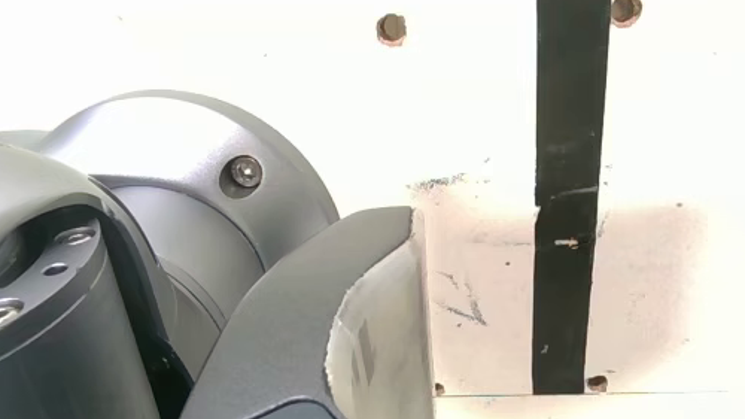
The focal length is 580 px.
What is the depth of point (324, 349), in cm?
8.0
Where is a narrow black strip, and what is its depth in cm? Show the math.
Pixel: (572, 178)
Edges: (535, 180), (597, 184)
Apparent size = √((597 - 535)² + (184 - 180)²) = 62 px
Real size ≈ 2.0 cm
Depth = focal length · real size / apparent size = 580 · 2.0 / 62 = 18.7 cm
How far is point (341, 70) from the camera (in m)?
0.171
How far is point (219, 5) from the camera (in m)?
0.163
